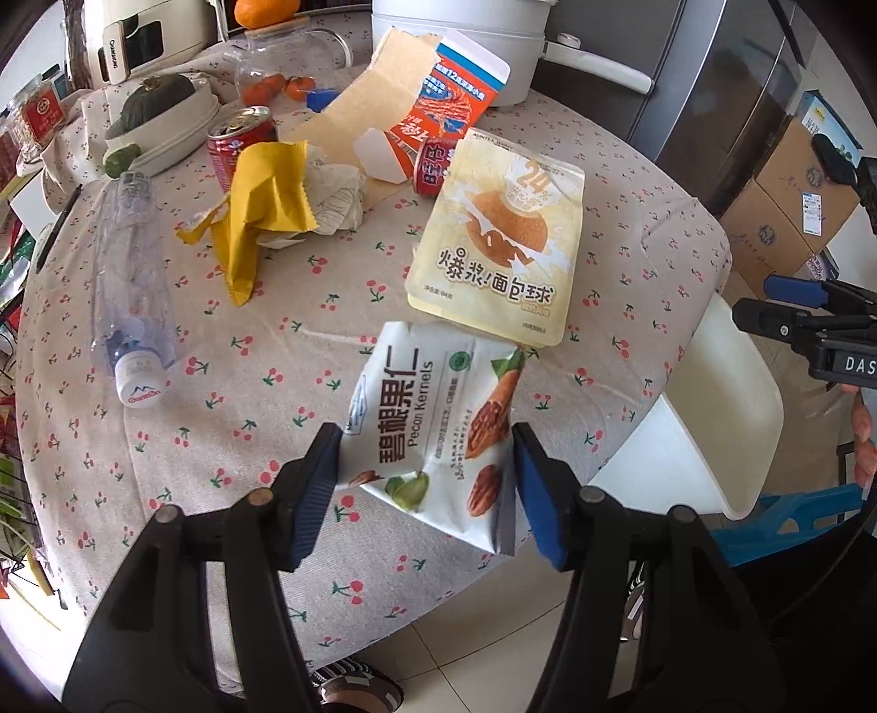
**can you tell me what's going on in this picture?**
a gripper is holding a snack packet over a cloth-covered table scattered with wrappers, cans, an empty-looking plastic bottle and some other food items.

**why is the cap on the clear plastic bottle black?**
the cap on the clear bottle is actually white, not black.

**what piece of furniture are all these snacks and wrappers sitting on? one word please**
table

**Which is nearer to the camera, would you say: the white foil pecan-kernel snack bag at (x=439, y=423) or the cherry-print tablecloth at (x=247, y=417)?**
The white foil pecan-kernel snack bag

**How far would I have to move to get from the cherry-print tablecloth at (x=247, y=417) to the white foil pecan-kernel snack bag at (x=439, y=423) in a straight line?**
4.5 inches

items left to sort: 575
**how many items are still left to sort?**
575 items left

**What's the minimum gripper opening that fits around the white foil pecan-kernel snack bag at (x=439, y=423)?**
2.2 inches

